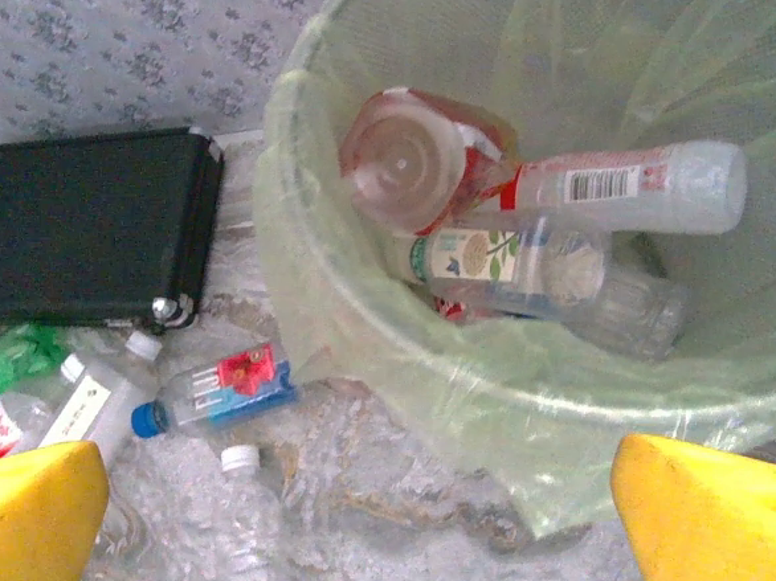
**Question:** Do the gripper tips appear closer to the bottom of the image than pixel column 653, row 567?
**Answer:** no

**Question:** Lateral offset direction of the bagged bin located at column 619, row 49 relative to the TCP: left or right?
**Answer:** right

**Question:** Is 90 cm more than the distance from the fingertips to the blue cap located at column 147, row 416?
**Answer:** yes

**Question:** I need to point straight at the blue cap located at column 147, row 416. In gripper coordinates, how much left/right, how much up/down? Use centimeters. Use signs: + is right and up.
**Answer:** (-18.2, -24.0)

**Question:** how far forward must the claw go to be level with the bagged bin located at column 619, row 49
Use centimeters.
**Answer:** 27.4

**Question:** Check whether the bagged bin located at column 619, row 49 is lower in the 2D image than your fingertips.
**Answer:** no

